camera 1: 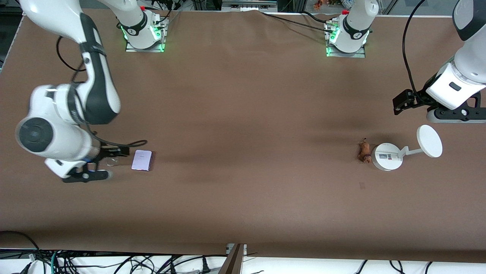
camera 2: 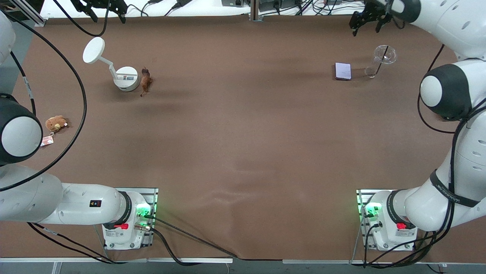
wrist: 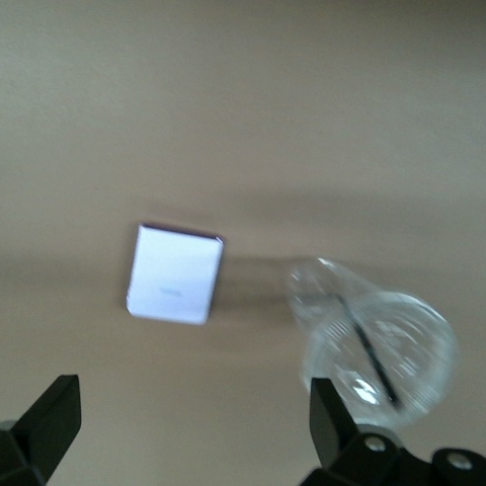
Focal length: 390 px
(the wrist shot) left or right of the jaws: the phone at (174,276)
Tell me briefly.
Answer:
Going by the photo, left.
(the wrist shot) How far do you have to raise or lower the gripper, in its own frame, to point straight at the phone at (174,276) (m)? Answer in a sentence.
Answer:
You need 0.006 m up.
